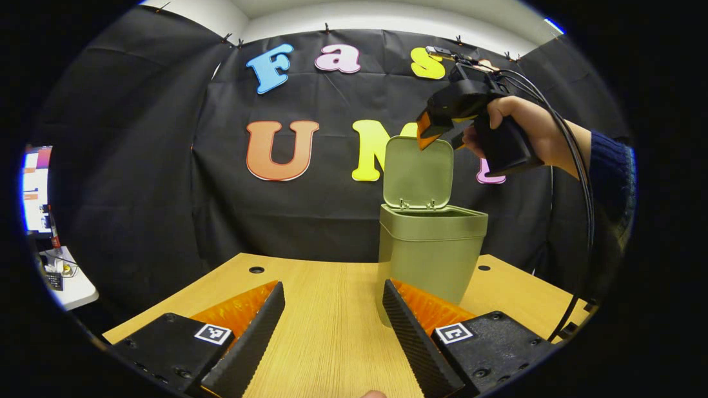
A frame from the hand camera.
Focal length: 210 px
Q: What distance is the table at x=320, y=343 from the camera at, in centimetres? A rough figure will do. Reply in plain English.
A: The distance between the lens and the table at x=320, y=343 is 29 centimetres.
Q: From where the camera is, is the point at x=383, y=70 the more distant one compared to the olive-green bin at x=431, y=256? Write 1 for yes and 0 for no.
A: 1
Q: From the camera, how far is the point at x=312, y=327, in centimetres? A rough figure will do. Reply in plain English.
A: From where the picture was taken, the point at x=312, y=327 is about 34 centimetres away.
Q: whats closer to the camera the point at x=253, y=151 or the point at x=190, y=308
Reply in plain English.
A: Comparing the point at x=253, y=151 with the point at x=190, y=308, the nearer to the camera is the point at x=190, y=308.
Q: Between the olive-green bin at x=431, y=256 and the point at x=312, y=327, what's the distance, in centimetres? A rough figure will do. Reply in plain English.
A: distance from the olive-green bin at x=431, y=256 to the point at x=312, y=327 is roughly 28 centimetres
